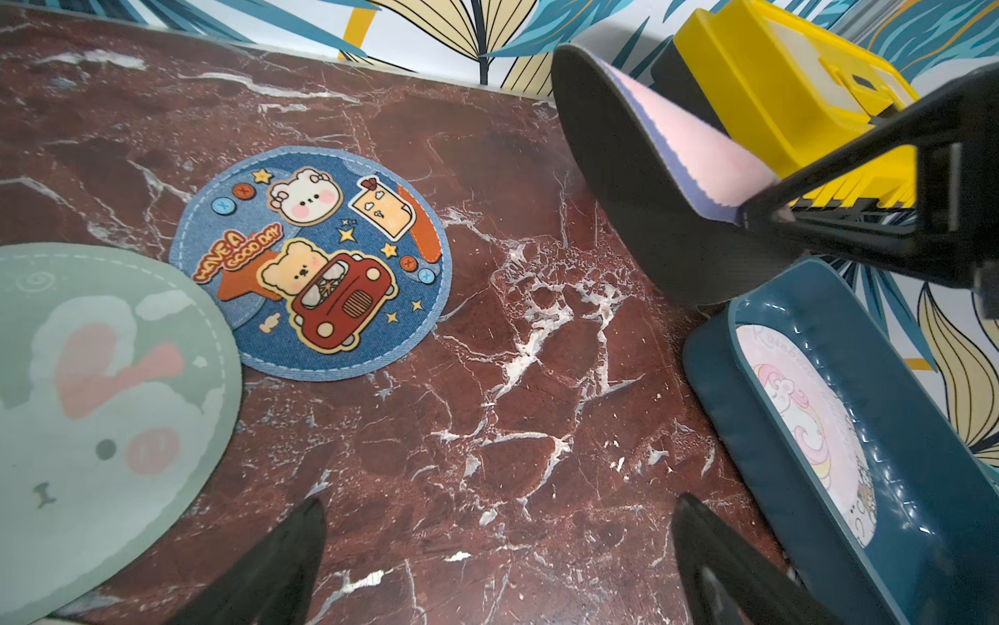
> Project the fingertip-to-mint-green round rabbit coaster near (103, 412) vector onto the approach axis: how long is it? Give it in meters.
0.076 meters.
> What's the range from the camera to the red car near (349, 300)? Give it in meters.
0.250 meters.
> Sideways adjustment for the mint-green round rabbit coaster near (103, 412)? Give it in meters.
0.203 meters left.
> Is the tool tip left of the red car near (349, 300)? True or false?
False.
